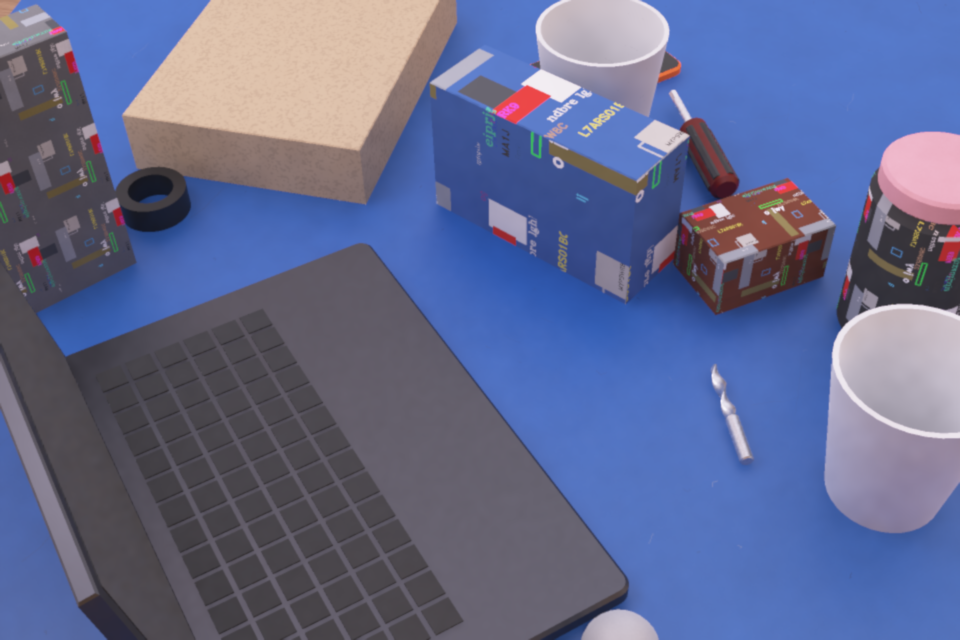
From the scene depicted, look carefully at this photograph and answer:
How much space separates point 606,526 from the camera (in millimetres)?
676

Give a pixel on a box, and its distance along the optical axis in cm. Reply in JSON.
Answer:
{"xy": [558, 170], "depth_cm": 76.4}

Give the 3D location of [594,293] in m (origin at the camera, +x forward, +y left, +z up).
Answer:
(0.805, -0.076, 0.018)

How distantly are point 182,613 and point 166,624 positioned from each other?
8.3 centimetres

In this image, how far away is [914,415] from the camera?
0.689 m

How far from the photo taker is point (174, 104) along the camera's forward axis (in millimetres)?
879

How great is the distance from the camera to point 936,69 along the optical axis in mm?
977

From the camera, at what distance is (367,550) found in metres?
0.653

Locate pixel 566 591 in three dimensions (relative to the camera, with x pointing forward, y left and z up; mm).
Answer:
(634, -45, -141)

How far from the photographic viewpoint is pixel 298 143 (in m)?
0.848

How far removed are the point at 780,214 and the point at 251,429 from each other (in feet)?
1.185

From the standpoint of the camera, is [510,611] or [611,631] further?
[510,611]

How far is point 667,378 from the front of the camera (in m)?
0.752

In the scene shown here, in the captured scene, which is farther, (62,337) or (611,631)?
(62,337)

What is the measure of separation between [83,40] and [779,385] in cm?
65.5

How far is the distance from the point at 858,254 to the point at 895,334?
0.275 ft

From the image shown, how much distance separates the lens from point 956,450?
59.9cm

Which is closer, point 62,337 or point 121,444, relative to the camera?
point 121,444
